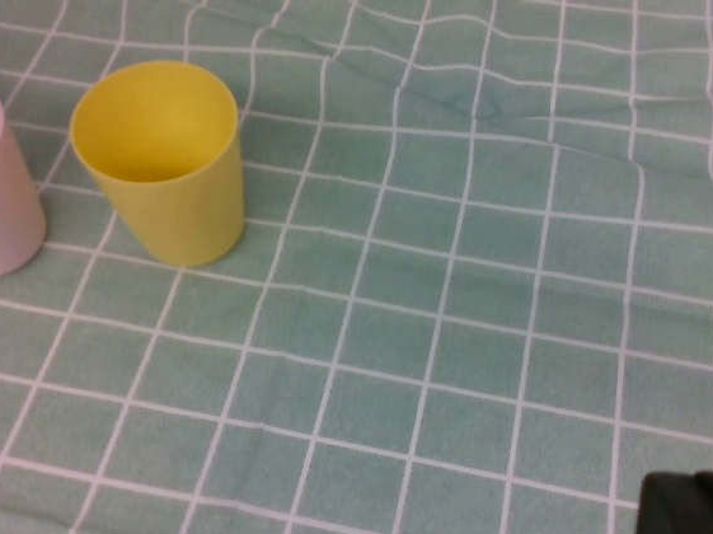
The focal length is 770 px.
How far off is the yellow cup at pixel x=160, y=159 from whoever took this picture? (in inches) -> 16.5
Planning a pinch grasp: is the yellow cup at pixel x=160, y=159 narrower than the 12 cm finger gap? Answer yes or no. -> yes
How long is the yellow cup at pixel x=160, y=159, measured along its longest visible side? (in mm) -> 104
